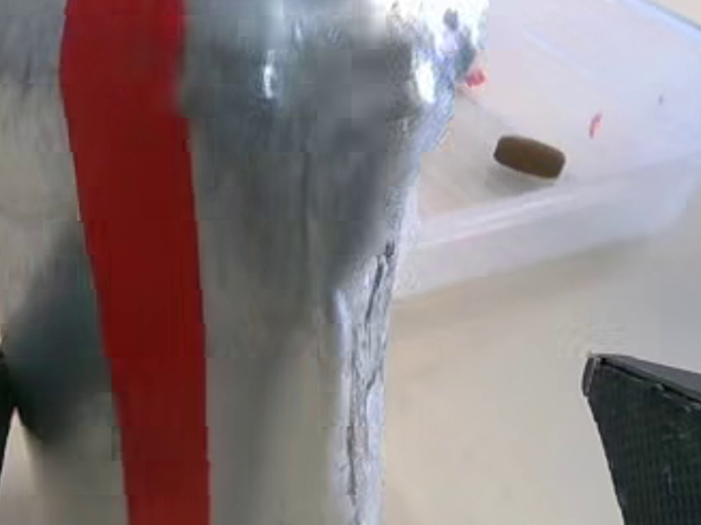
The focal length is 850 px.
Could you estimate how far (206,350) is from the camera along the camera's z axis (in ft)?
0.241

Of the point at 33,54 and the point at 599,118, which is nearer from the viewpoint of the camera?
the point at 33,54

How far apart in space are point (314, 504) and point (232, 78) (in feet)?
0.165

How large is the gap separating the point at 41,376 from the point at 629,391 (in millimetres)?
63

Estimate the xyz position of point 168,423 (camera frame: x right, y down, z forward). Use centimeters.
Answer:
(-1.7, 1.5, 7.8)

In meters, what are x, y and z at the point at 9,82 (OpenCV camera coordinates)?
(-0.027, -0.014, 0.065)

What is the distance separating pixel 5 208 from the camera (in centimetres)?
7.1

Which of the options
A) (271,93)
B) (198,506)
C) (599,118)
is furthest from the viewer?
(599,118)

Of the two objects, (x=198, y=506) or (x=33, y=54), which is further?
(x=198, y=506)

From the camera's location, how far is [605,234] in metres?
0.207

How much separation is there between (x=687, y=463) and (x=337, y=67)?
5.1 cm

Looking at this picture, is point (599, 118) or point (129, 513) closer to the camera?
point (129, 513)

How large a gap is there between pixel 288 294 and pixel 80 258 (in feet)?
0.059

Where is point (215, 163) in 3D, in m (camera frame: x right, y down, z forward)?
(-0.010, -0.008, 0.065)

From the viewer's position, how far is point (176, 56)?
0.203ft

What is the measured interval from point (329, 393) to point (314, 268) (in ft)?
0.053

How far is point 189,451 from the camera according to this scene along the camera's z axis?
8.0 centimetres

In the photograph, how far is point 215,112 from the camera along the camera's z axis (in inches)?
2.49

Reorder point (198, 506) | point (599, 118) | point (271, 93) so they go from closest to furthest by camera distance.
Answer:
point (271, 93)
point (198, 506)
point (599, 118)

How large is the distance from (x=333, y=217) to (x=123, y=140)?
0.059 ft

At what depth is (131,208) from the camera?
67 mm

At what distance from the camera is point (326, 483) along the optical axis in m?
0.092

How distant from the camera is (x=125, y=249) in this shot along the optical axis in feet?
0.224
